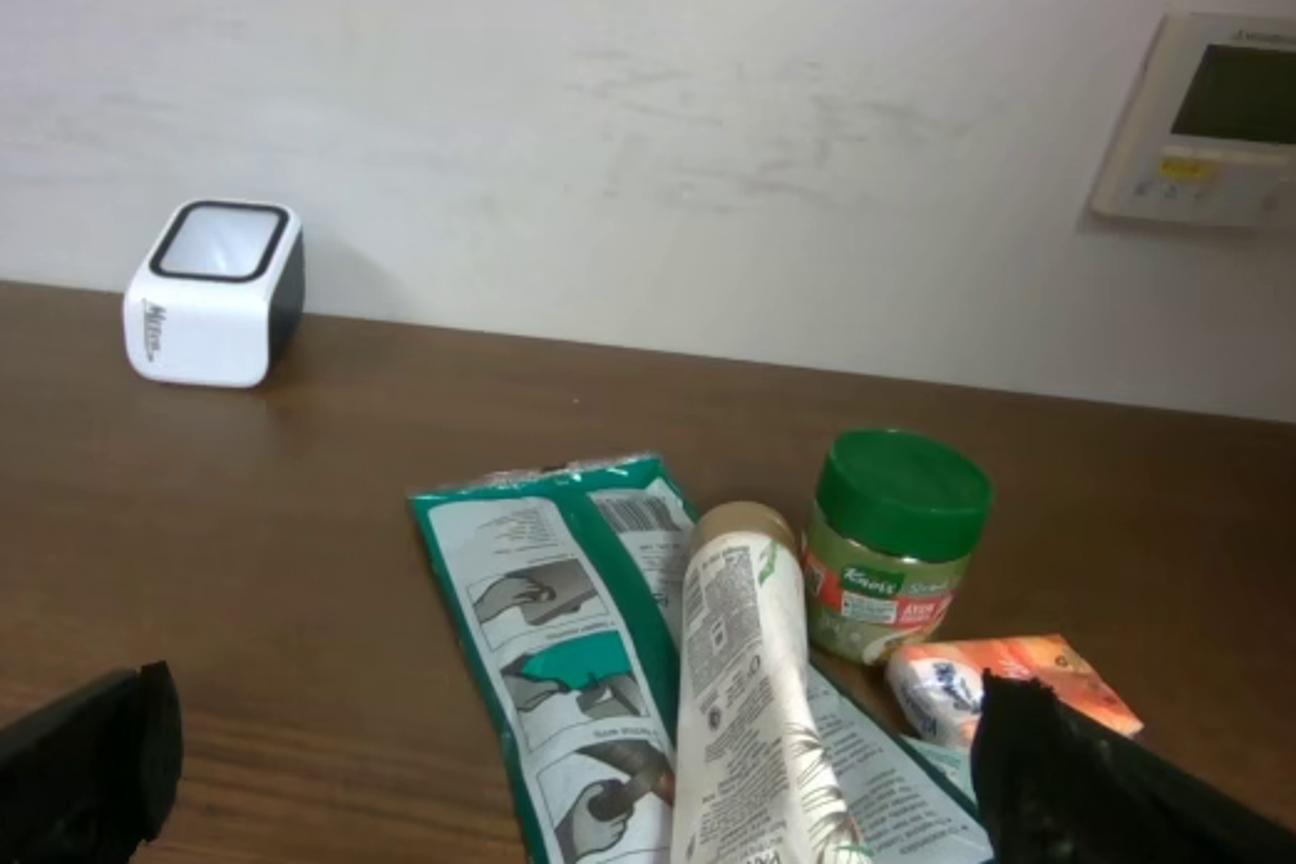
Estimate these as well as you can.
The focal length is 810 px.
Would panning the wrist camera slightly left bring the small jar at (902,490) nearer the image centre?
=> No
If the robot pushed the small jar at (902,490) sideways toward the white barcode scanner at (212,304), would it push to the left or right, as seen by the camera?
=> Left
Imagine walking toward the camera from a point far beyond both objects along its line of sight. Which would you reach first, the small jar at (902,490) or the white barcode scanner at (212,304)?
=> The white barcode scanner
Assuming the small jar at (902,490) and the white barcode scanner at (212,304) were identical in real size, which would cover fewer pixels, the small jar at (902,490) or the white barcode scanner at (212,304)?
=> The white barcode scanner
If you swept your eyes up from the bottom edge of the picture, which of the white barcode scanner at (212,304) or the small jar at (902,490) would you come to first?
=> The small jar
